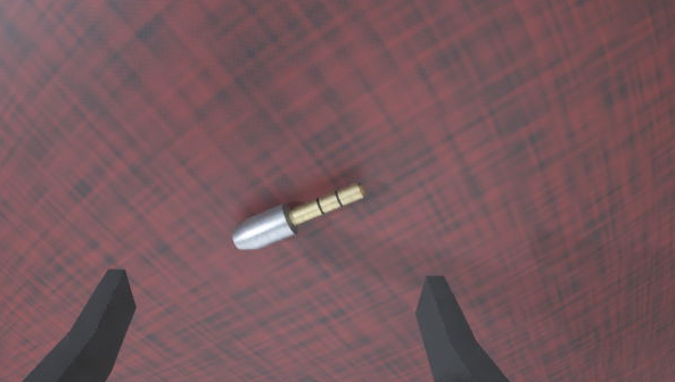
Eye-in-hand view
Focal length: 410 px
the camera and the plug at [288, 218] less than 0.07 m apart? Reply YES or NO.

NO.

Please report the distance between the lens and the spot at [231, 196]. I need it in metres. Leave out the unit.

0.157

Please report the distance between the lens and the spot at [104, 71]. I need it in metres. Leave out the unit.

0.127

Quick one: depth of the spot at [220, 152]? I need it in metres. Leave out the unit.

0.148

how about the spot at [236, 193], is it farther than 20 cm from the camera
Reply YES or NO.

NO.

